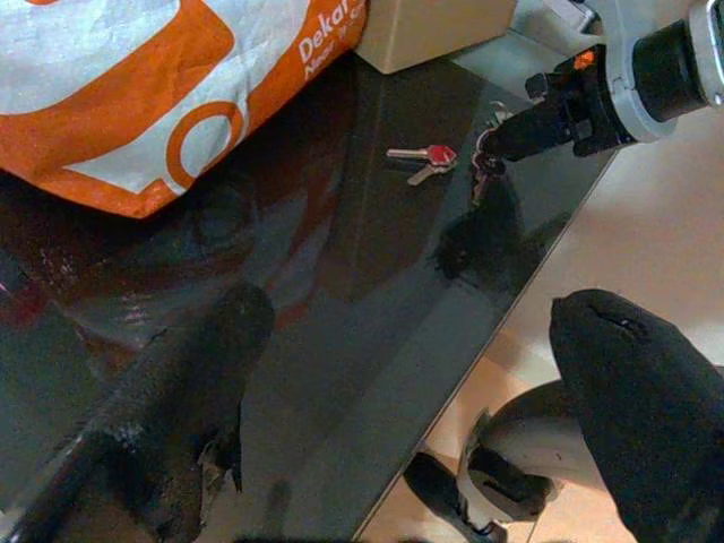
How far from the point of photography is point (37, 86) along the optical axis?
7.77 inches

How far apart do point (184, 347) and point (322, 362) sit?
185 mm

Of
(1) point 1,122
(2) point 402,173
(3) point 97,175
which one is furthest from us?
(2) point 402,173

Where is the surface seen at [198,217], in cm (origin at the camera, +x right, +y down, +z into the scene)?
(-10.7, -3.5, 29.4)

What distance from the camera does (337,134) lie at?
1.158 ft

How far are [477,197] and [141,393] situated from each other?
30.0 centimetres

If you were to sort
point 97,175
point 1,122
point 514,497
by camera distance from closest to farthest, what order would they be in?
1. point 1,122
2. point 97,175
3. point 514,497

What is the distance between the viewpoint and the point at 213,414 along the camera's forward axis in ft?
0.24

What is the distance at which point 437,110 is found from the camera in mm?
383

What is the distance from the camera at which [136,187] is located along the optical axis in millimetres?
259

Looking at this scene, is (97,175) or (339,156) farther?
(339,156)

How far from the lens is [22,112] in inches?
7.97

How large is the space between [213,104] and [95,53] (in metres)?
0.07

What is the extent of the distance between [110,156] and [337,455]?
192 millimetres

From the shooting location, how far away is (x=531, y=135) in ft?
0.98

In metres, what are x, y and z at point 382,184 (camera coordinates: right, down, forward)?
(0.012, -0.062, 0.329)

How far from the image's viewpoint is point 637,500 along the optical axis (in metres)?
0.07

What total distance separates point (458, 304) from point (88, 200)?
0.22 m

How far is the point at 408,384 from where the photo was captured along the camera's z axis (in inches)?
9.87

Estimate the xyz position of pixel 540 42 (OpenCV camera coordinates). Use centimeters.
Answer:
(18.3, -24.0, 47.7)

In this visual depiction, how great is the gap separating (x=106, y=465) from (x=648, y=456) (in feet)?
0.25

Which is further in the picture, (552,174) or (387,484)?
(552,174)
